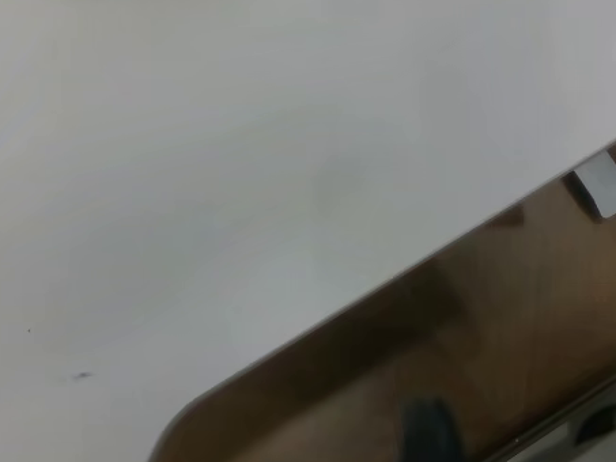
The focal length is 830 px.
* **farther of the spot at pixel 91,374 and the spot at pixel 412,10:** The spot at pixel 412,10.
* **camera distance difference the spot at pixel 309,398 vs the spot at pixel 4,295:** 28 inches.
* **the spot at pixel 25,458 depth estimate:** 13 inches.
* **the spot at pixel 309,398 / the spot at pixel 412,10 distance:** 28 inches.
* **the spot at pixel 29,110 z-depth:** 15 inches.
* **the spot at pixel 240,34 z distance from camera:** 16 inches.
